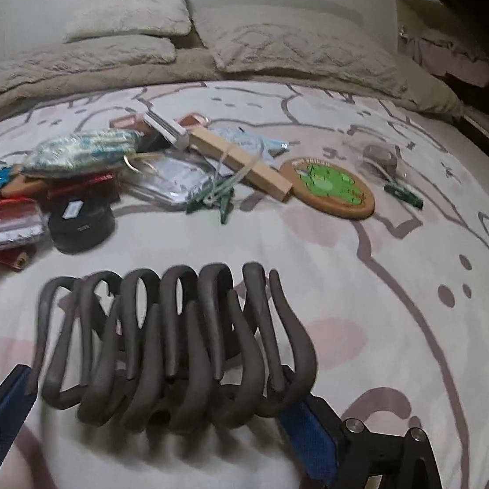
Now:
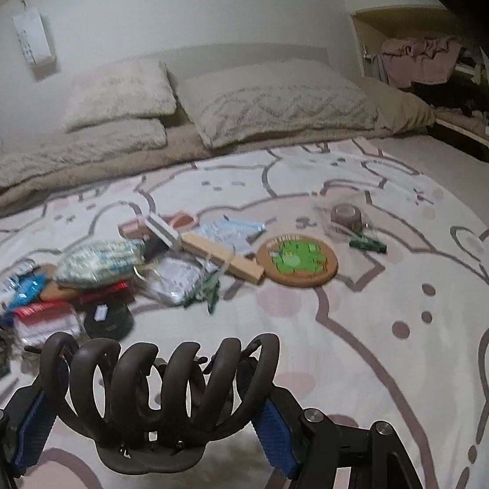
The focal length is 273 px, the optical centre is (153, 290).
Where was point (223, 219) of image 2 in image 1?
[239, 130]
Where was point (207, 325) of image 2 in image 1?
[219, 240]
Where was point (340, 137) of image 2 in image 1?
[366, 94]
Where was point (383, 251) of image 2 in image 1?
[419, 206]
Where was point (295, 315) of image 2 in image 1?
[332, 246]
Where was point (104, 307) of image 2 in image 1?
[77, 203]
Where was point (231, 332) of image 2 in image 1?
[252, 255]
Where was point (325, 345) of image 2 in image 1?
[372, 291]
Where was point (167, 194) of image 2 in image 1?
[170, 103]
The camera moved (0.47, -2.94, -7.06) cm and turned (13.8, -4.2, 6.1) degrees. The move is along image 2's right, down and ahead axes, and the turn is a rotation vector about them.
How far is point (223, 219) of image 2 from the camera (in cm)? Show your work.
Same point in image 1: (239, 130)
Lens distortion: too large to triangulate
Depth by eye ≈ 37.7 cm
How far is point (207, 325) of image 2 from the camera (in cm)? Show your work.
Same point in image 1: (219, 240)
Lens distortion: small
With the camera's turn undone = (219, 240) rotated by (-13.8, 4.2, -6.1) degrees = (237, 298)
Shift in x = 237 − 207 = 30 px
Pixels from centre = 237 − 153 = 84 px
Depth = (focal length × move right − pixels from centre × move ahead) ÷ shift = (273 × 0.47 − 84 × (-7.06)) ÷ 30 = (128.31 − (-593.04)) ÷ 30 = 721.35 ÷ 30 = 24.0 cm
